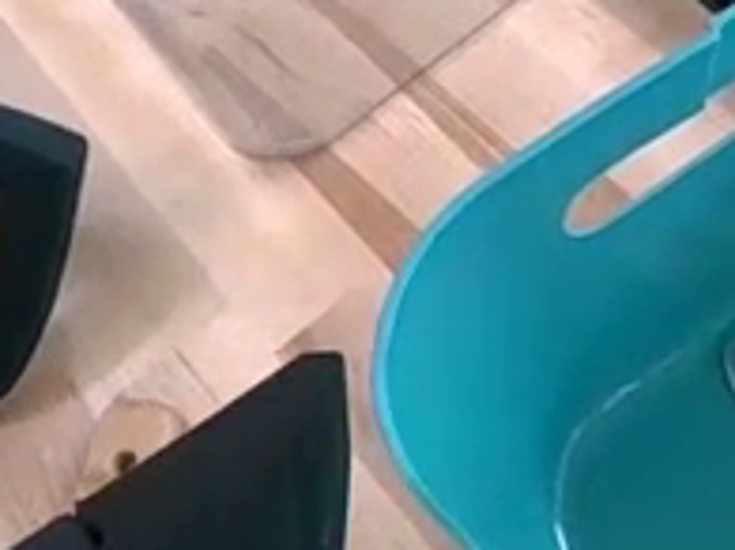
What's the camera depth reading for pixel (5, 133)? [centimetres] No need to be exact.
38 centimeters
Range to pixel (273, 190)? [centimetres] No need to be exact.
41 centimeters
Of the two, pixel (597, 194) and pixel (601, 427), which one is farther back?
pixel (601, 427)
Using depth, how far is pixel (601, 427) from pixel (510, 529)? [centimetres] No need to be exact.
6 centimeters
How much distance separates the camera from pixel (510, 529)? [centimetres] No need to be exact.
30 centimeters
